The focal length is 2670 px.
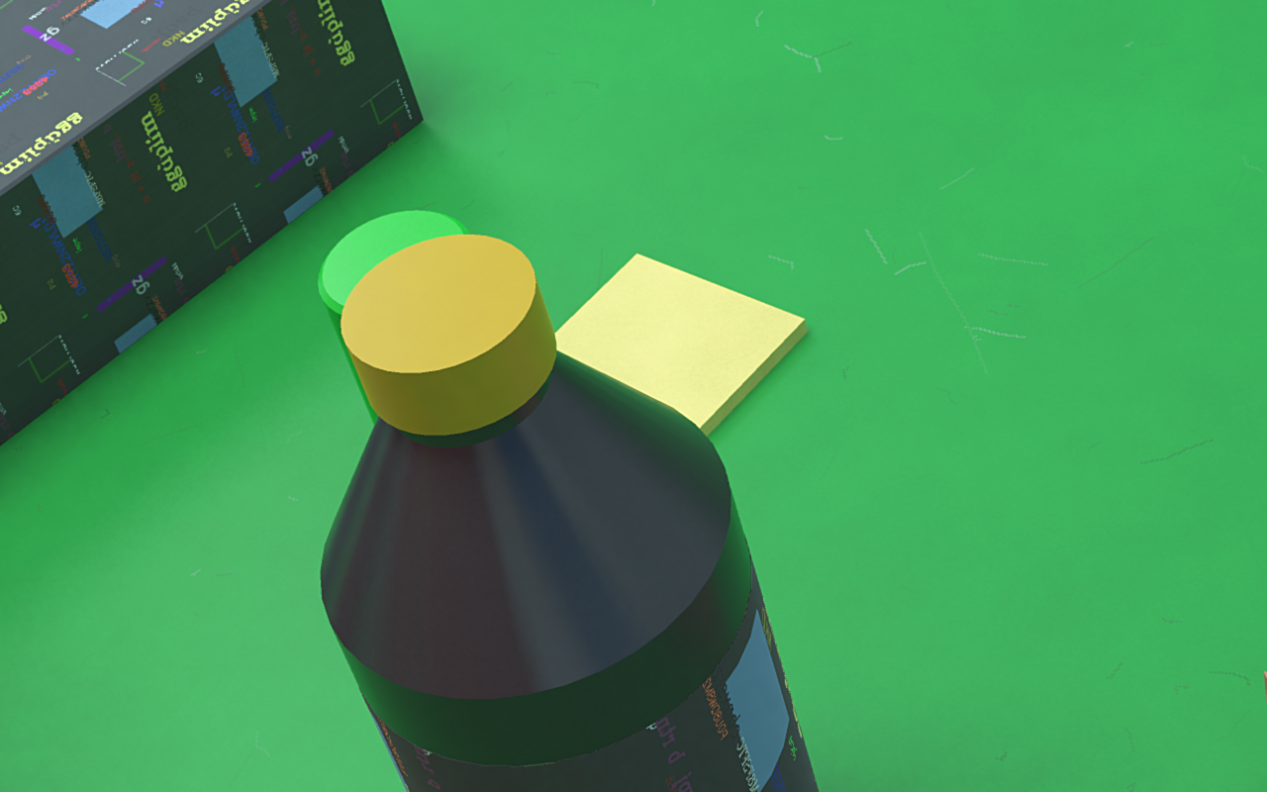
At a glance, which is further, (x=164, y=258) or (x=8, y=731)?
(x=164, y=258)

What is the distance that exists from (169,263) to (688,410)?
150mm

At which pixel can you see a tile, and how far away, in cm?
[680,339], 62.6 cm

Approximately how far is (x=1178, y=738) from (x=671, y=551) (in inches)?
5.98

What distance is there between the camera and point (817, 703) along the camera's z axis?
544 millimetres

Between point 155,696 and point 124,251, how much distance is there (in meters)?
0.128

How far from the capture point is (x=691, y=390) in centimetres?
61.2

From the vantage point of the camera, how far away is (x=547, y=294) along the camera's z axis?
2.146ft

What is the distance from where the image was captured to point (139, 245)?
664 mm

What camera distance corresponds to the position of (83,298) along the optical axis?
659mm

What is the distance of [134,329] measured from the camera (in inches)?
26.53

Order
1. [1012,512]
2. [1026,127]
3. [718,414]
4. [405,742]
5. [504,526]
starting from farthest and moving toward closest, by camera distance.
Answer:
1. [1026,127]
2. [718,414]
3. [1012,512]
4. [405,742]
5. [504,526]

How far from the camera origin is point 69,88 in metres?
0.654

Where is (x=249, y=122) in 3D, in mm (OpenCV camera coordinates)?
(-97, -69, 674)

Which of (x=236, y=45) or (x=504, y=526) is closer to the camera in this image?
(x=504, y=526)

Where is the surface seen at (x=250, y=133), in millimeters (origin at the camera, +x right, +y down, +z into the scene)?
(-97, -67, 676)

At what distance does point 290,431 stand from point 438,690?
9.40 inches

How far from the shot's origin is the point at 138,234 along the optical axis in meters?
0.663
